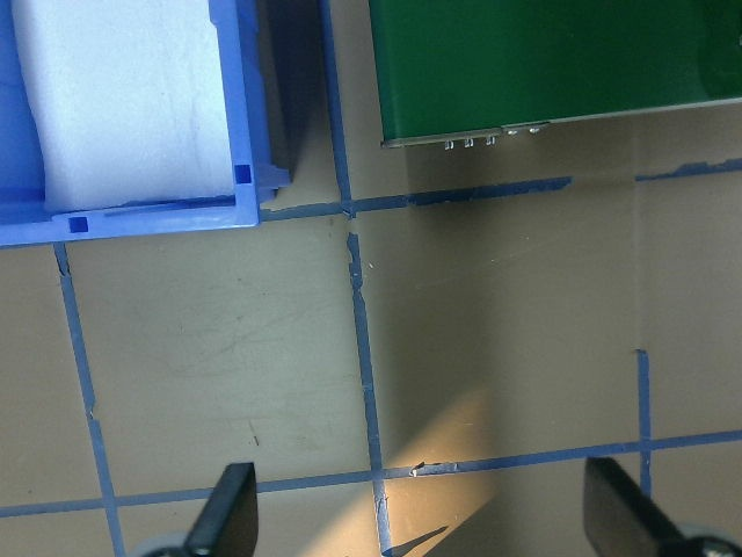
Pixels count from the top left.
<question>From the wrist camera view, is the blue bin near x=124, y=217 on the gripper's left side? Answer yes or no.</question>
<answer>Yes.</answer>
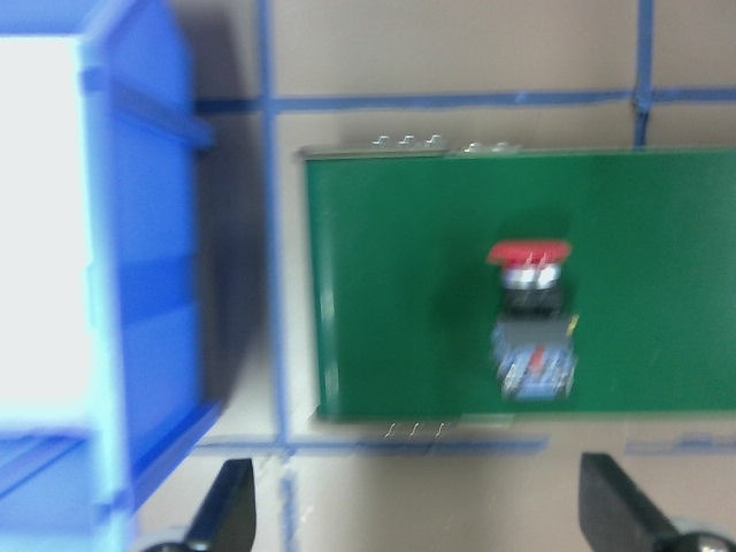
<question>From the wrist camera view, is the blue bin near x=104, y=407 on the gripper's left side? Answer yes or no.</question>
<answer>Yes.</answer>
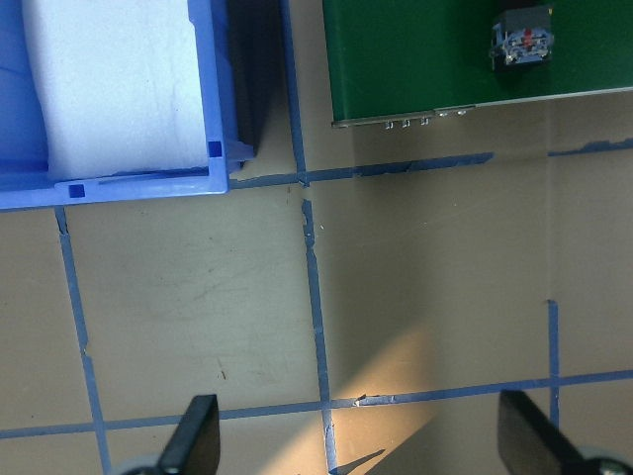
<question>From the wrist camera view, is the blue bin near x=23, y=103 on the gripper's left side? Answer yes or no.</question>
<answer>Yes.</answer>
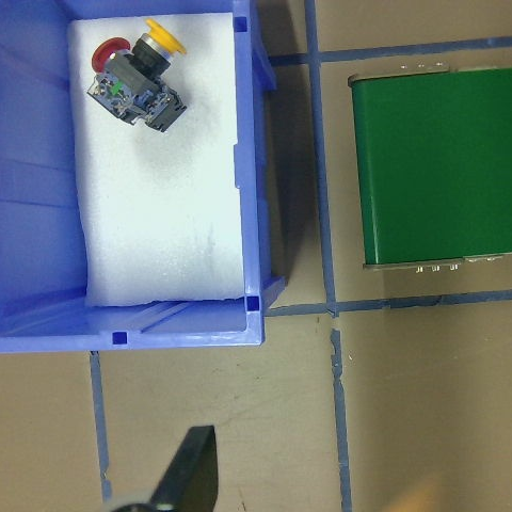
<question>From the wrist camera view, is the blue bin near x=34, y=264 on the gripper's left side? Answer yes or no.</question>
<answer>Yes.</answer>
